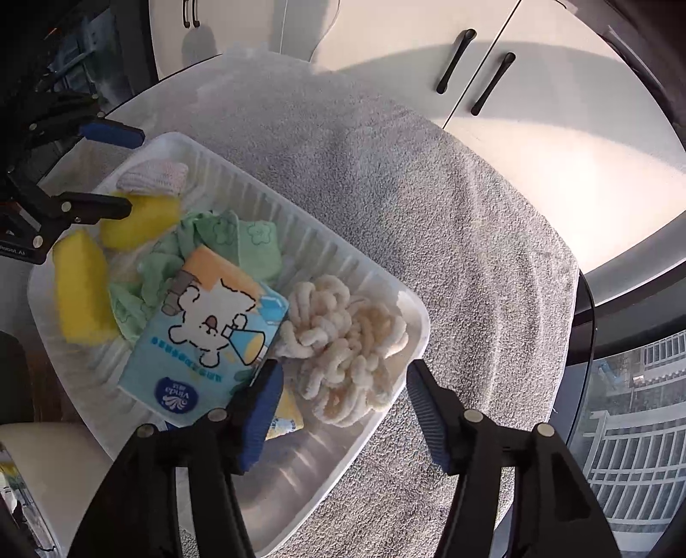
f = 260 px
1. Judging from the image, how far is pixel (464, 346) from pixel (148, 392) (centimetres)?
About 20.1 cm
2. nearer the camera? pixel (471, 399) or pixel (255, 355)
Pixel (255, 355)
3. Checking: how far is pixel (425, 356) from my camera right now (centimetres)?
About 17.6 cm
